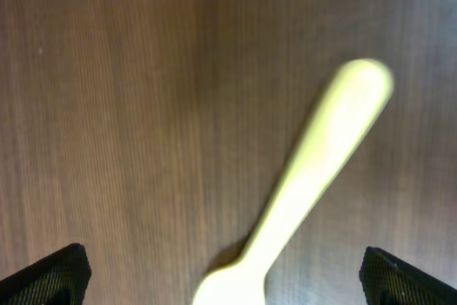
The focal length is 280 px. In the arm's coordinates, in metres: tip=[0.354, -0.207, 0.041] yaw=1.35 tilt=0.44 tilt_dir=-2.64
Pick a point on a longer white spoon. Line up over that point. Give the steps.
Longer white spoon: at (230, 292)
Where the gripper would land: (255, 214)
Error right in the image ≈ -0.012 m
Error up in the image ≈ -0.045 m
Image right, in the arm's axes = (cos(yaw), sin(yaw)) = (cos(1.35), sin(1.35)) = (0.219, 0.976)
Image up, in the arm's axes = (-sin(yaw), cos(yaw)) = (-0.976, 0.219)
Move = error right × image right + error up × image up = -0.012 × (0.219, 0.976) + (-0.045) × (-0.976, 0.219) = (0.041, -0.022) m
Target = tip + move = (0.354, -0.207) + (0.041, -0.022) = (0.395, -0.229) m
Length of the move = √(0.041² + (-0.022)²) = 0.047 m
Lined up already (within 0.02 m)? 0.047 ≥ 0.02, so no
